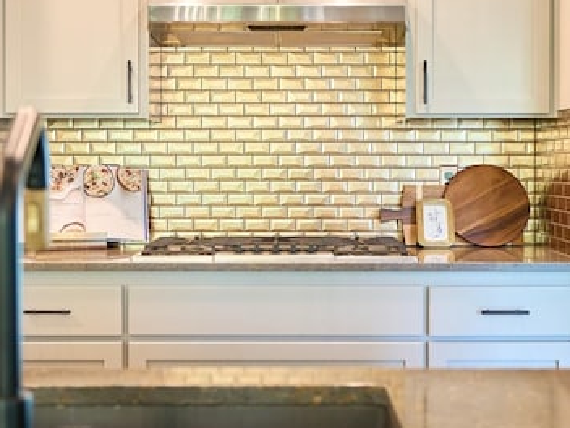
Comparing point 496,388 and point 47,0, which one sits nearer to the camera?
point 496,388

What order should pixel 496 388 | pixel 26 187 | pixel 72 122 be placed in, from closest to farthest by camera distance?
pixel 26 187 → pixel 496 388 → pixel 72 122

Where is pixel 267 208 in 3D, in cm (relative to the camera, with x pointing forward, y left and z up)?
(333, 6, 2)

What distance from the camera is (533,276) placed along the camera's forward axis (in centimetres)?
275

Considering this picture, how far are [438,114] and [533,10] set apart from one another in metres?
0.47

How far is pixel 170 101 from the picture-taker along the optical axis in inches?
129

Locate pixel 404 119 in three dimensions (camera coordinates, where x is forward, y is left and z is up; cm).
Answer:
(318, -42, 33)

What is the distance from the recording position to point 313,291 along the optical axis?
8.87 ft

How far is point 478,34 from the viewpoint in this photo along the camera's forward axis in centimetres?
303

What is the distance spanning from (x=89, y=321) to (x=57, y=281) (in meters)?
0.16

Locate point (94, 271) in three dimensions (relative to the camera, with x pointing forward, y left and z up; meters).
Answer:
(2.68, 0.57, -0.17)

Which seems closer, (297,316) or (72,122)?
(297,316)

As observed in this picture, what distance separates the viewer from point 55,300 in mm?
2681

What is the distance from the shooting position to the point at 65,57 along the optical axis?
9.74 feet

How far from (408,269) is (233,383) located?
1.47 metres

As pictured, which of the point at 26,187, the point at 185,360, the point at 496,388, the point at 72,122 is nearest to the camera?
the point at 26,187

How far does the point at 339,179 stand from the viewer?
3.35 m

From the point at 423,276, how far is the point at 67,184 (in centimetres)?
132

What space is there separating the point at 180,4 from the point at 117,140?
0.65 metres

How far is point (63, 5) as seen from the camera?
2958 millimetres

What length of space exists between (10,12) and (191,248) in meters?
1.00

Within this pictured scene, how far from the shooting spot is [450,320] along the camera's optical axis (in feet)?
8.96

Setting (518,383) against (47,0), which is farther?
(47,0)
